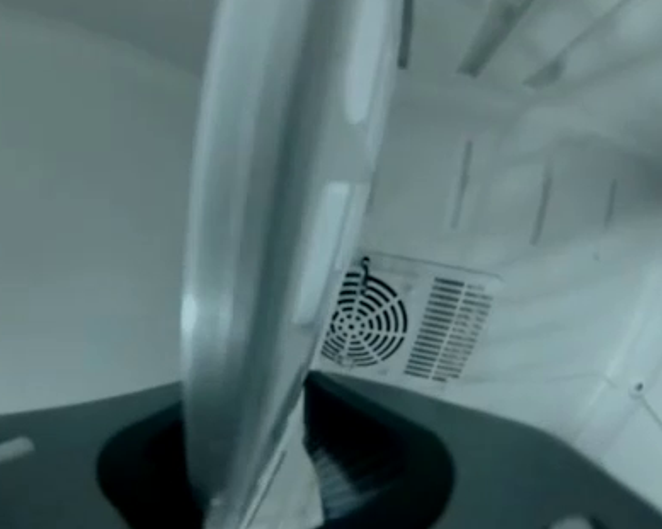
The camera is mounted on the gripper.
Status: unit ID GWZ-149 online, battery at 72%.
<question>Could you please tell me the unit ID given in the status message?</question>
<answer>It is GWZ-149.</answer>
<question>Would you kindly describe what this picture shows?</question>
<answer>A close view past a pale, upright edge into a whitish interior, where a panel has a round grille beside rows of slots, with dark gripper parts along the bottom.</answer>
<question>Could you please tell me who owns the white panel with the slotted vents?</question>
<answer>I'm sorry, but the photo can't tell me who owns it.</answer>
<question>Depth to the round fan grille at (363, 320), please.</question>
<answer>Looks like 0.186m.</answer>
